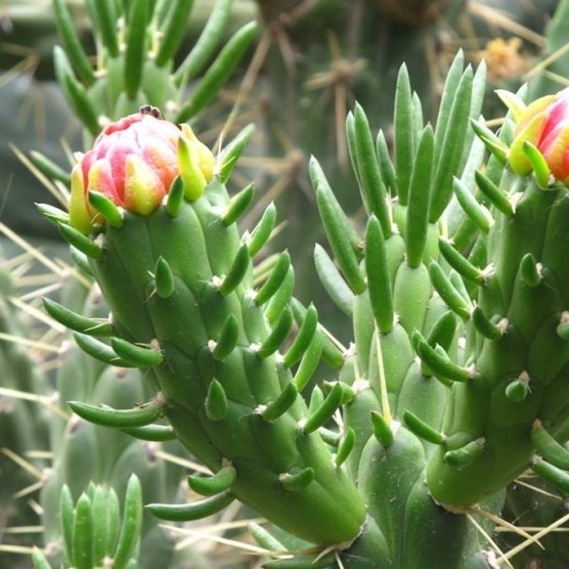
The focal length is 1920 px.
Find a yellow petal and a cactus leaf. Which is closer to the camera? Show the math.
Yellow petal: at (79, 203), depth ≈ 58.9 cm
Cactus leaf: at (420, 199), depth ≈ 65.0 cm
Compare the depths: 58.9 < 65.0
Closer: yellow petal
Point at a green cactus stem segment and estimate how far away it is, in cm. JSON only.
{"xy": [220, 369], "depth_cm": 61.0}
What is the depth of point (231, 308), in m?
0.612
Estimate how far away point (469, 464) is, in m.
0.612
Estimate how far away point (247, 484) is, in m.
0.625
